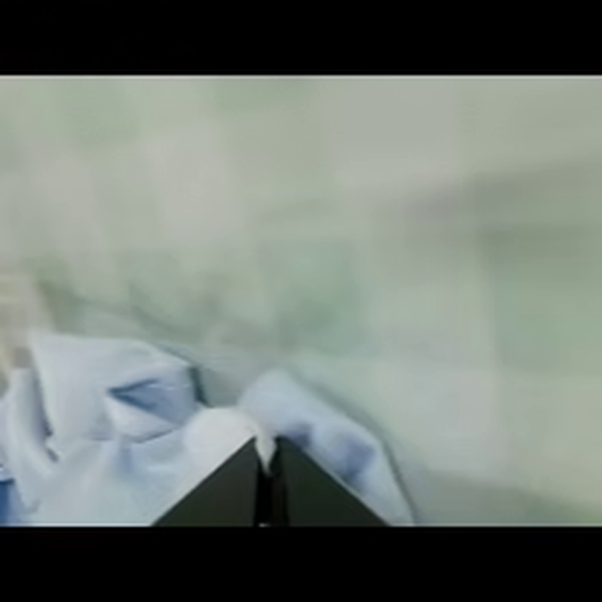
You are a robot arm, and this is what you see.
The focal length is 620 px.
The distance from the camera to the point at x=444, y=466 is 8.0 inches.
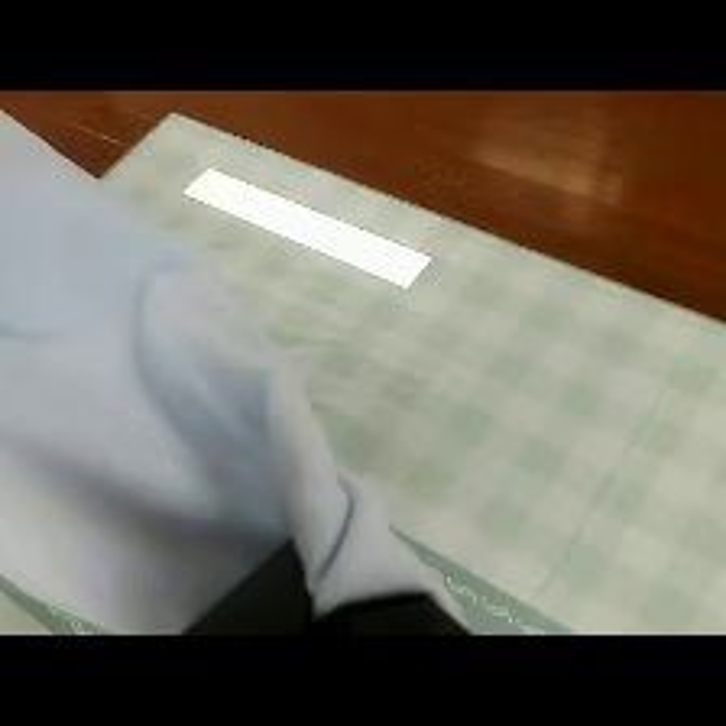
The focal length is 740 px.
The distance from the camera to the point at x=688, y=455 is 27.0 inches.
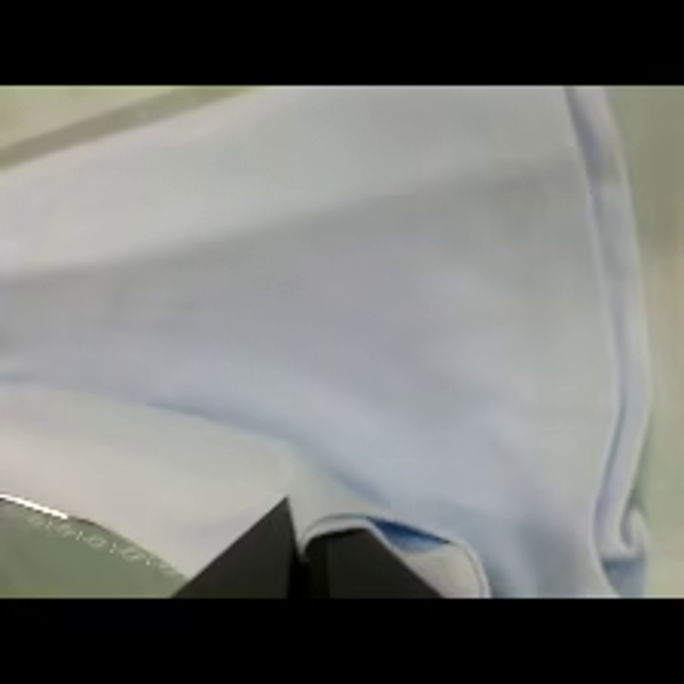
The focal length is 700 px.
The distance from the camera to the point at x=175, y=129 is 10.6 inches.
